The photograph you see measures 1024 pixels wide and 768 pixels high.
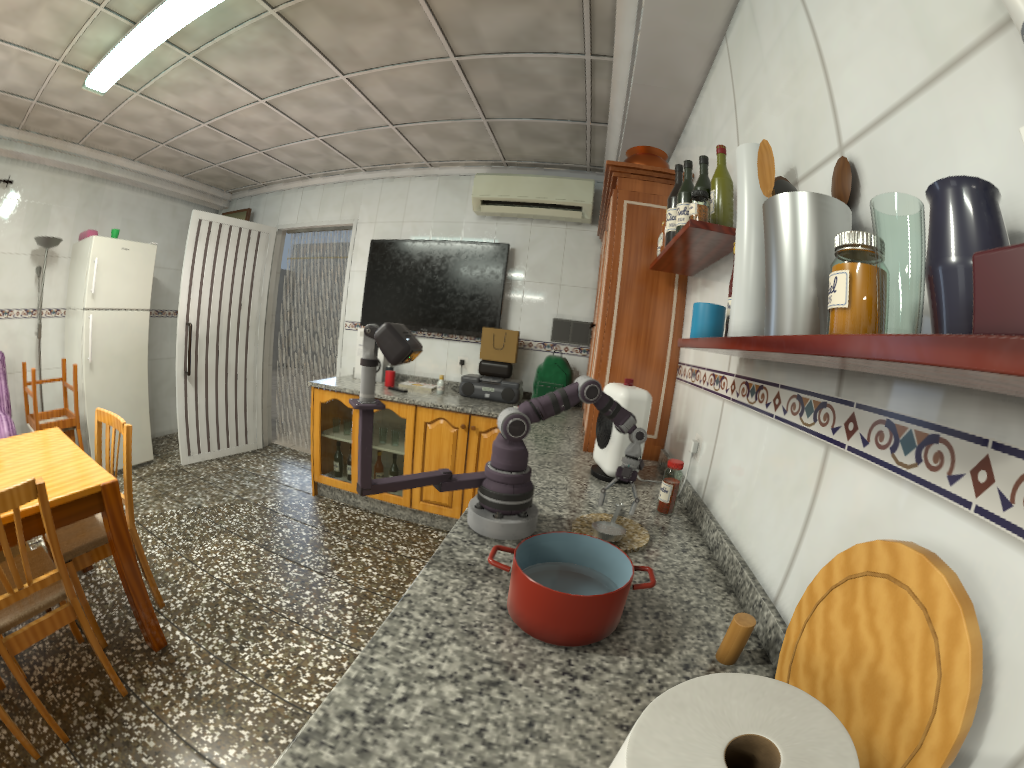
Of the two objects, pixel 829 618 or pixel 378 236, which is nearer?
pixel 829 618

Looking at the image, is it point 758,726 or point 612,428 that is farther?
point 612,428

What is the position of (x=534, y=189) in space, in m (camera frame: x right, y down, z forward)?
(0.156, -1.347, 2.505)

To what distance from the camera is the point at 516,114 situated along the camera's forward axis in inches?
74.35

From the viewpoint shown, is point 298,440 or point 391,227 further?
point 298,440

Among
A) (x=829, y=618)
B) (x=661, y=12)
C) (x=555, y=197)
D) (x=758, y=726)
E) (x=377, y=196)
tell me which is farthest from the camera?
(x=377, y=196)

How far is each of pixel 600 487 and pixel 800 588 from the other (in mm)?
806

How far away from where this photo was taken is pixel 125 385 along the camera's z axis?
80.02 inches

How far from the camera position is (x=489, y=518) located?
84.9cm

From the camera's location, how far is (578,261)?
8.866 feet

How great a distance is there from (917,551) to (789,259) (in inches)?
15.52

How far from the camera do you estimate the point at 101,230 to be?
1.89 m

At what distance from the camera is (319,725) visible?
0.973 ft

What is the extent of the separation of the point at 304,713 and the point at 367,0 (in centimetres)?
263.7

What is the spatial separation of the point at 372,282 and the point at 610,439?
7.738ft

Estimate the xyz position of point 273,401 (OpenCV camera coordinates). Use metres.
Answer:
(-3.614, 0.265, 5.230)

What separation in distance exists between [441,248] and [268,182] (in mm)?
2057

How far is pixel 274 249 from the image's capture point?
3.13 m

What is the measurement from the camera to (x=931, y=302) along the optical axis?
196 millimetres

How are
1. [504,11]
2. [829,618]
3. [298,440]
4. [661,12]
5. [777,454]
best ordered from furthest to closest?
[298,440]
[504,11]
[661,12]
[777,454]
[829,618]

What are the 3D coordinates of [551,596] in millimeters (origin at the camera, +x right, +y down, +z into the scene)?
(56, 303, 505)

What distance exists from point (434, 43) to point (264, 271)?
105.17 inches

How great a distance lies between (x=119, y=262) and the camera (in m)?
1.80
